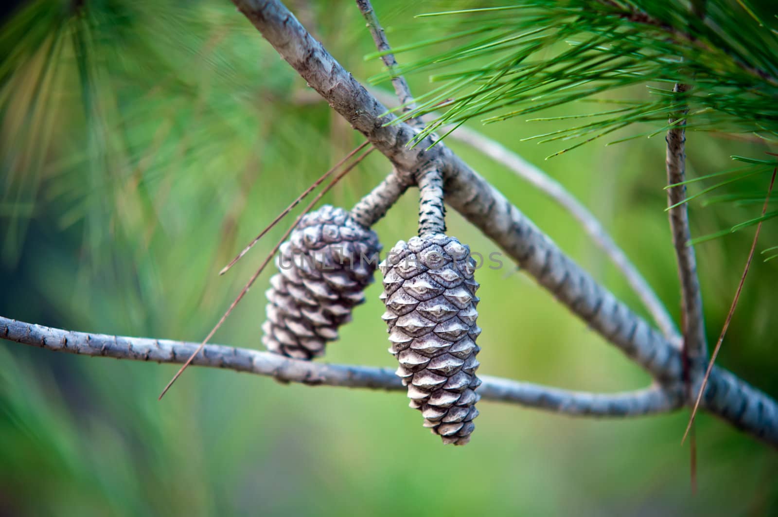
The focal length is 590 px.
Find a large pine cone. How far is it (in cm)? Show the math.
Position in the image: (435, 330)
Edge pixels: (422, 237), (450, 442)
Apparent size = √((450 − 422)² + (442 − 237)²) = 207 px
Physical size ≈ 6.8 cm
Depth = focal length × physical size ÷ apparent size = 590 × 6.8 ÷ 207 = 19.4 cm
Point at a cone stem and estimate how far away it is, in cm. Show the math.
Position in the image: (431, 203)
Edge pixels: (430, 168), (432, 234)
Apparent size = √((432 − 430)² + (234 − 168)²) = 66 px
Physical size ≈ 2.3 cm
Depth = focal length × physical size ÷ apparent size = 590 × 2.3 ÷ 66 = 20.6 cm
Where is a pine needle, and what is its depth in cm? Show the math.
Position in the image: (262, 267)
Edge pixels: (159, 398), (372, 146)
Apparent size = √((372 − 159)² + (398 − 146)²) = 330 px
Physical size ≈ 12.4 cm
Depth = focal length × physical size ÷ apparent size = 590 × 12.4 ÷ 330 = 22.2 cm
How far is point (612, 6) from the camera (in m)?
0.172
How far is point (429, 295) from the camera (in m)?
0.191
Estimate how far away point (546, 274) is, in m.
0.268
